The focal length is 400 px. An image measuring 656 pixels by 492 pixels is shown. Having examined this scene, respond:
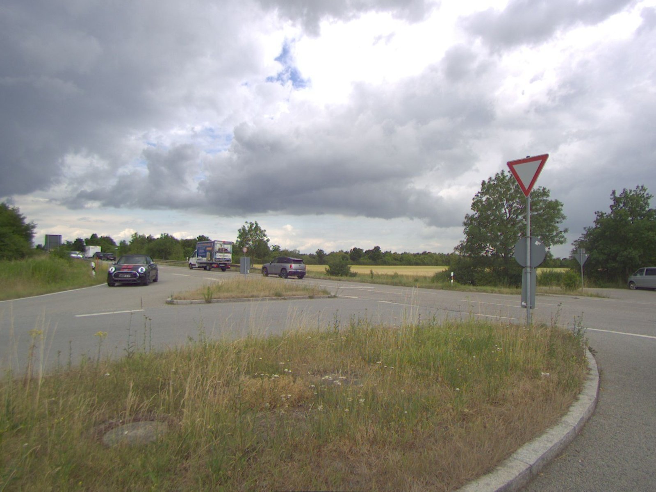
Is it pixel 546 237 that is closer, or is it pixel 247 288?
pixel 247 288

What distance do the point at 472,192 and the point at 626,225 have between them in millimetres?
16865

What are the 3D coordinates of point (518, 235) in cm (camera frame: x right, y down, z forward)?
(1335, -68, 2874)

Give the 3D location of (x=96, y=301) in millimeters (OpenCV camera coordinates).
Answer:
(-6640, 1546, 11415)

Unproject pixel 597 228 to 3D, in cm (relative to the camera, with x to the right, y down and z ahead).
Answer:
(2616, -158, 3999)

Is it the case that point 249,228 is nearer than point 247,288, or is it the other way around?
point 247,288

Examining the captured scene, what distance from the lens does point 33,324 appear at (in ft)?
25.2

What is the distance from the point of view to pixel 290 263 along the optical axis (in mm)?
30711

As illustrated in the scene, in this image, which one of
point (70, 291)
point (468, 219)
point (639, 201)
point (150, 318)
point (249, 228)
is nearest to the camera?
point (150, 318)

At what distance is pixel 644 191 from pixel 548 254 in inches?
652

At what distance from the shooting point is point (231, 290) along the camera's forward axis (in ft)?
42.1

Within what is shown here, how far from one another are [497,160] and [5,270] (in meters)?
20.8

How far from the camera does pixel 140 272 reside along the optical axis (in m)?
18.7

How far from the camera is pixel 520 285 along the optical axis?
27.7 metres

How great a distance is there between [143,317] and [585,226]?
43.9 m

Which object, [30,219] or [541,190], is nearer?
[541,190]

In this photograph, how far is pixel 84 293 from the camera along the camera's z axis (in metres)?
13.8

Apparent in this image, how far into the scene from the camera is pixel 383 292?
53.9ft

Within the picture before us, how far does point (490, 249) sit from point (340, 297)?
23414 mm

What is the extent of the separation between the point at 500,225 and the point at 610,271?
1955 cm

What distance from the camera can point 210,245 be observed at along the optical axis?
138ft

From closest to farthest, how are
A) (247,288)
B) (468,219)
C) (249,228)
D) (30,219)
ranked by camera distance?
1. (247,288)
2. (468,219)
3. (30,219)
4. (249,228)

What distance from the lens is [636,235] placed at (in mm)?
36850
